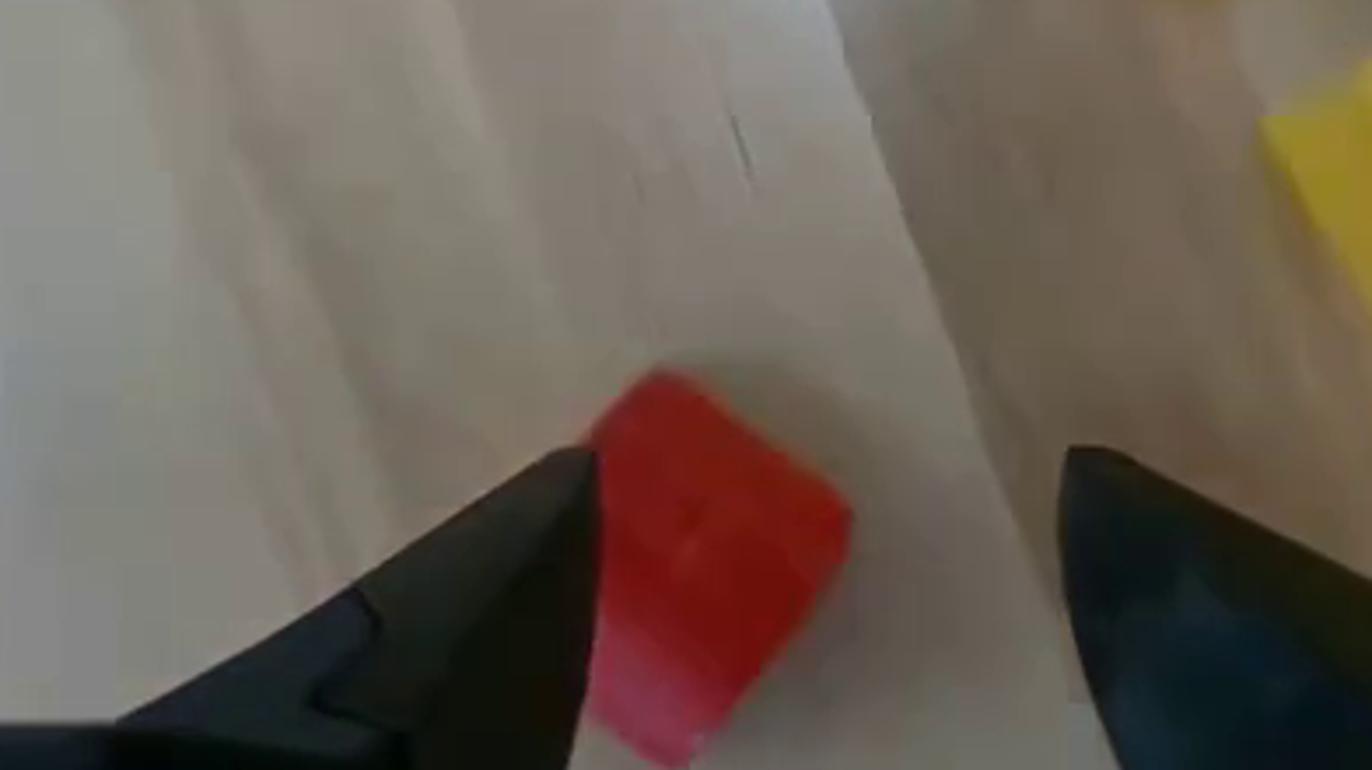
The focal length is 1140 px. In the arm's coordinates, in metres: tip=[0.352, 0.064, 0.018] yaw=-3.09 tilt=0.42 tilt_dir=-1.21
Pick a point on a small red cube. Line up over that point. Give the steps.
Small red cube: at (705, 561)
Going straight down, the gripper lands at: (855, 474)
Error right in the picture ≈ -0.015 m
Error up in the picture ≈ -0.008 m
Picture right, in the arm's axes = (cos(yaw), sin(yaw)) = (cos(-3.09), sin(-3.09)) = (-0.999, -0.052)
Picture up, in the arm's axes = (-sin(yaw), cos(yaw)) = (0.052, -0.999)
Move = error right × picture right + error up × picture up = -0.015 × (-0.999, -0.052) + (-0.008) × (0.052, -0.999) = (0.015, 0.009) m
Goal = tip + move = (0.352, 0.064) + (0.015, 0.009) = (0.367, 0.073) m
Length of the move = √(0.015² + 0.009²) = 0.017 m
Lined up already (within 0.02 m)? 0.017 < 0.02, so yes
